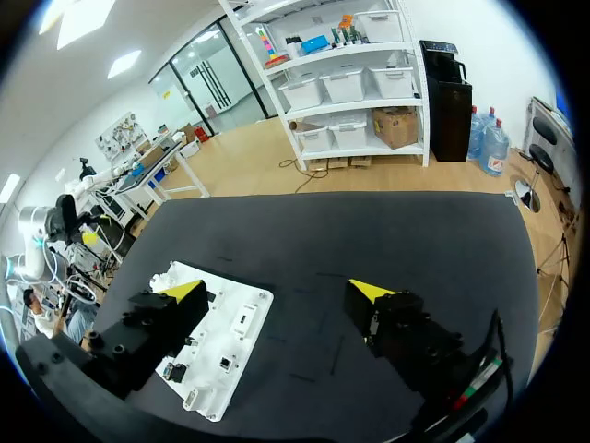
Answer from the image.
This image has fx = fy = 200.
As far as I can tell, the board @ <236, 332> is 24.0 cm from the camera.
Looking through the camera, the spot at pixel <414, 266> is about 22.9 cm away.
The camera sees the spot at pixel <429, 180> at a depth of 110.6 cm.
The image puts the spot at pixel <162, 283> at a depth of 35.5 cm.
